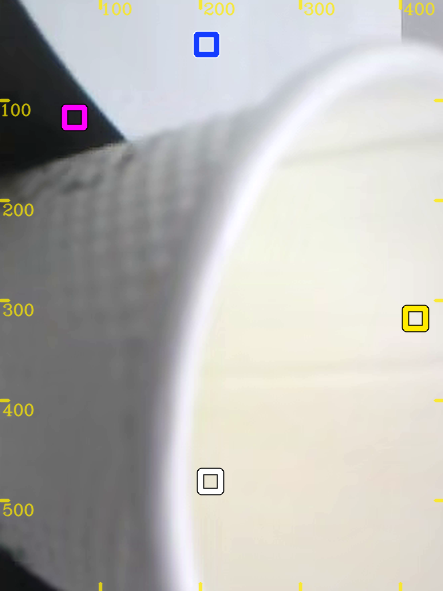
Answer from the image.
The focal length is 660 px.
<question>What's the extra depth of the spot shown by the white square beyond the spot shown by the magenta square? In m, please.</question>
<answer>0.029</answer>
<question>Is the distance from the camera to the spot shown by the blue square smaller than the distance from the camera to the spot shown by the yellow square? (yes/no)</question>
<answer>No.</answer>
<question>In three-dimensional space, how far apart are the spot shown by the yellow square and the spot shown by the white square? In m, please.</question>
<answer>0.049</answer>
